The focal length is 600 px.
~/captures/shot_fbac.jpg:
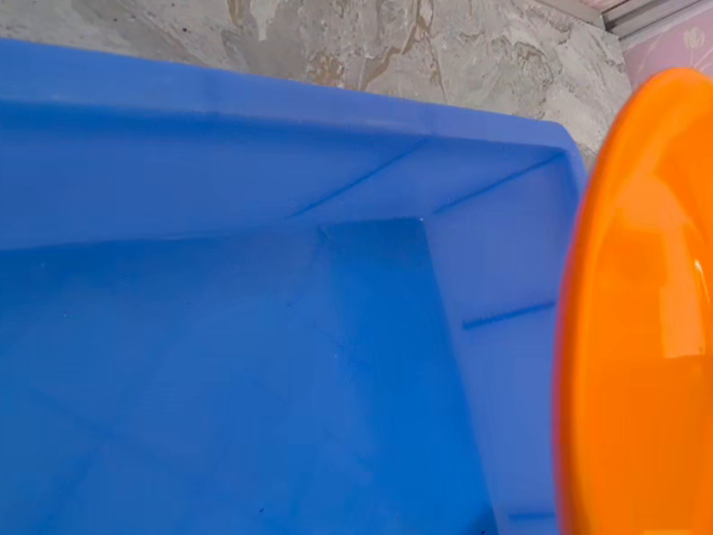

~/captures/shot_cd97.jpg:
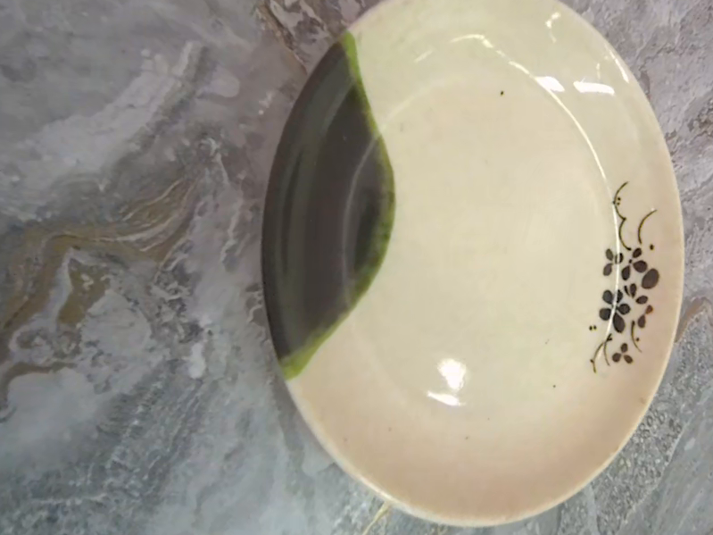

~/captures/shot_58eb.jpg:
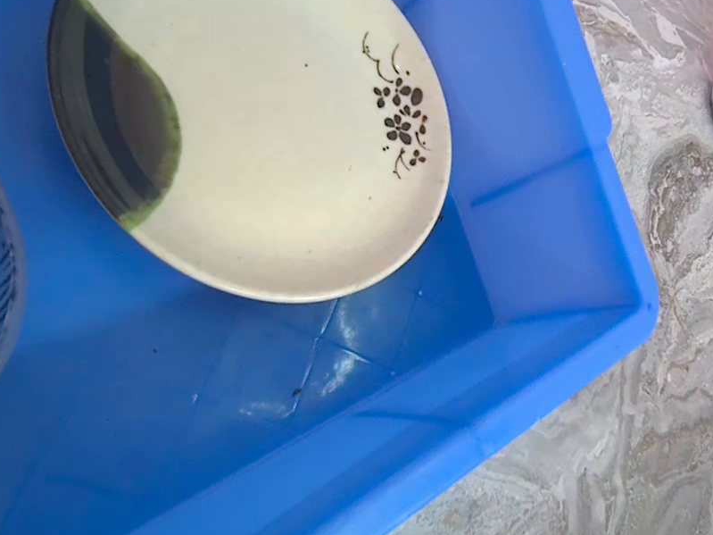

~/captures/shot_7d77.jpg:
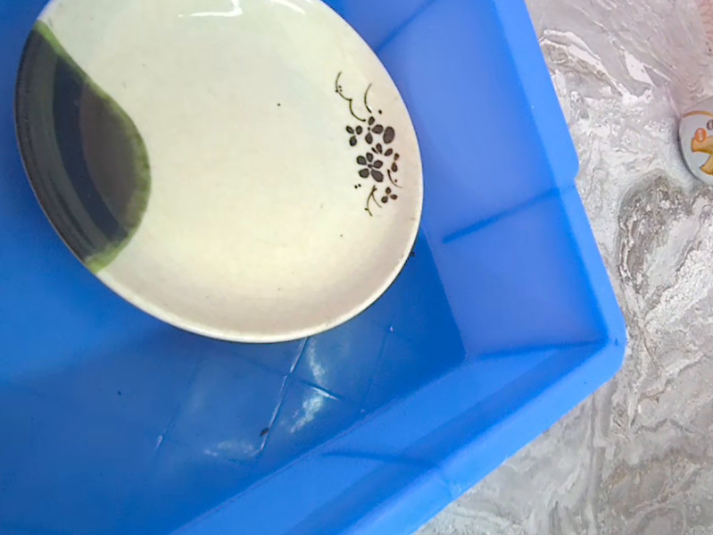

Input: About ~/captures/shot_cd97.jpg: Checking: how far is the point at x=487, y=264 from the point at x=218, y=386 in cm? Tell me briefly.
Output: 8.4 cm
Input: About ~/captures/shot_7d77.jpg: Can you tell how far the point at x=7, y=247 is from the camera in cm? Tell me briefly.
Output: Depth: 23.6 cm.
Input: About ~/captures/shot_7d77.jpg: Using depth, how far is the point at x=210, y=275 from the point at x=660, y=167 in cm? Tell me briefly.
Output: 35.4 cm or so.
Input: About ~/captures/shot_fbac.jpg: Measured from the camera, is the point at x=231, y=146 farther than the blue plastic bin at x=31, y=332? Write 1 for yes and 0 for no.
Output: 0
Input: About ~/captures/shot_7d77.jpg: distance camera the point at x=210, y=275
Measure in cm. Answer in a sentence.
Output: I'd estimate 24.9 cm.
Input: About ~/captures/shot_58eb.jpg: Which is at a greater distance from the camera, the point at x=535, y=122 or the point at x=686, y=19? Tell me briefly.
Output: the point at x=686, y=19
